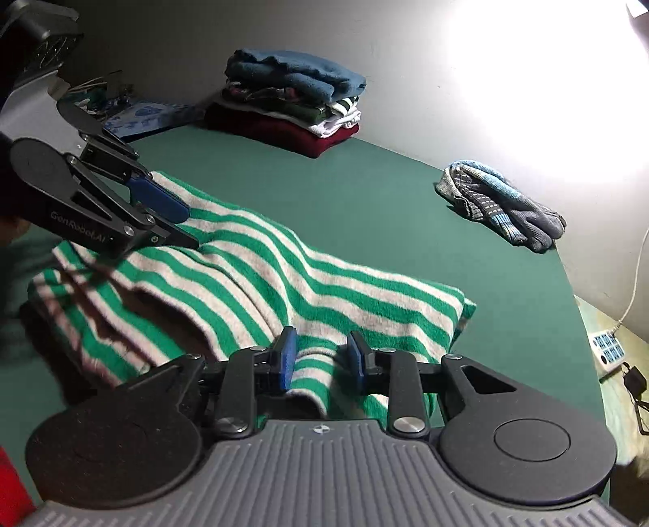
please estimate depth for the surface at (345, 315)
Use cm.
17.3 centimetres or so.
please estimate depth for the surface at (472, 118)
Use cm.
53.9 centimetres or so.
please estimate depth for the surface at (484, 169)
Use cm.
46.2 centimetres or so.
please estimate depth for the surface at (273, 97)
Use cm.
45.8 centimetres or so.
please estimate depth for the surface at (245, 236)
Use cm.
19.1 centimetres or so.
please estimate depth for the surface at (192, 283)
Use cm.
15.1 centimetres or so.
